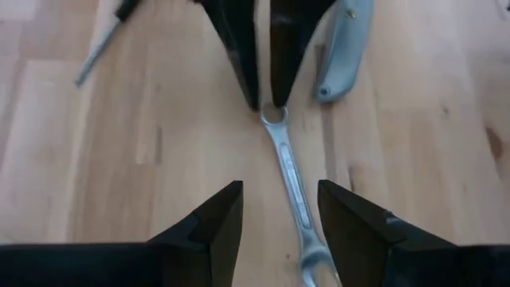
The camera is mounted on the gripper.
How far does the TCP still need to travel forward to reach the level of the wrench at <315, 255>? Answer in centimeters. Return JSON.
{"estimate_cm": 3.5}
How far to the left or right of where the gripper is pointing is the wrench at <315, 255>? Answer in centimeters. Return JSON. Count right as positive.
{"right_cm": 2.9}
